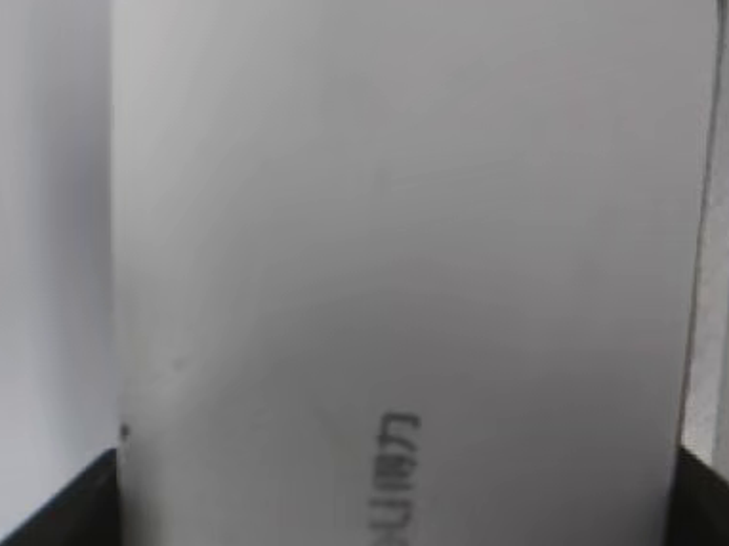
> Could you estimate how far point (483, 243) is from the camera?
98 mm
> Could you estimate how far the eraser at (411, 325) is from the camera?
98 mm
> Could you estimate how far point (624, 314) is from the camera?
99 mm
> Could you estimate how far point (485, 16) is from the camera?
95 mm
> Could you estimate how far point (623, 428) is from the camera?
100 mm
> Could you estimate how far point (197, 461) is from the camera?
101 mm
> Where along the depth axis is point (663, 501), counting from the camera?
101 mm
